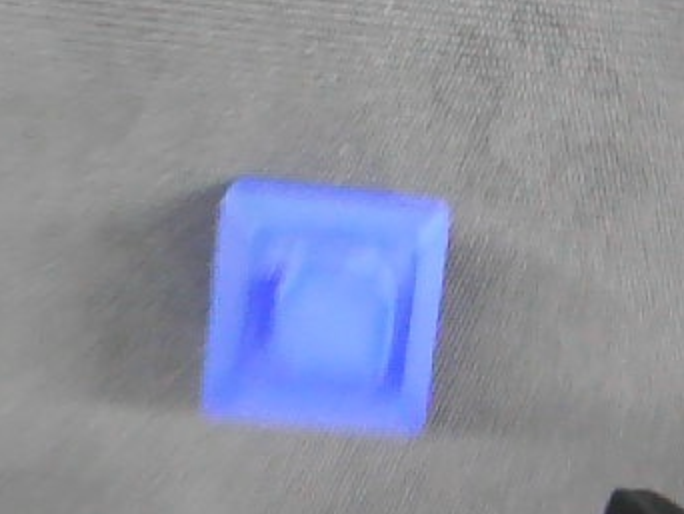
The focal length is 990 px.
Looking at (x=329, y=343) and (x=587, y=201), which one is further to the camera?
(x=587, y=201)

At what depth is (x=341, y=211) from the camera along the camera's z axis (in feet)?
0.645

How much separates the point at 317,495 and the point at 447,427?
0.042m

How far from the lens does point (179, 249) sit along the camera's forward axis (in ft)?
0.891

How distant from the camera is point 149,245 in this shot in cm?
27.1

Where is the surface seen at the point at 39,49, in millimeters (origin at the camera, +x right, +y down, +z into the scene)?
(-81, -56, 265)

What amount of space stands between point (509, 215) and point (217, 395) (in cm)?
11.2

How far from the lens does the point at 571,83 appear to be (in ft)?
0.911

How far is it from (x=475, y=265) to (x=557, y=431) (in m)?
0.053

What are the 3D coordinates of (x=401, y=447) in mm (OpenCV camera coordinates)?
(17, 54, 282)

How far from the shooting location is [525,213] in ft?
0.916

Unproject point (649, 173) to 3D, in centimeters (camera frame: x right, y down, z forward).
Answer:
(8.4, -2.3, 28.1)

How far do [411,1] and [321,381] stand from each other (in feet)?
0.391

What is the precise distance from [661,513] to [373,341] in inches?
3.35

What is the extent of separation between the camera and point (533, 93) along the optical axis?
0.909 ft

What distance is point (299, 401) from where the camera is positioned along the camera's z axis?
0.203m

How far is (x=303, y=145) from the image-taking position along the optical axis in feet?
0.893

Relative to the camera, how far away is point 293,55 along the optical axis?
0.887 ft

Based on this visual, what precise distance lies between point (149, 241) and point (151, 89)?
0.041 m

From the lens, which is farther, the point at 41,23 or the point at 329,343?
the point at 41,23
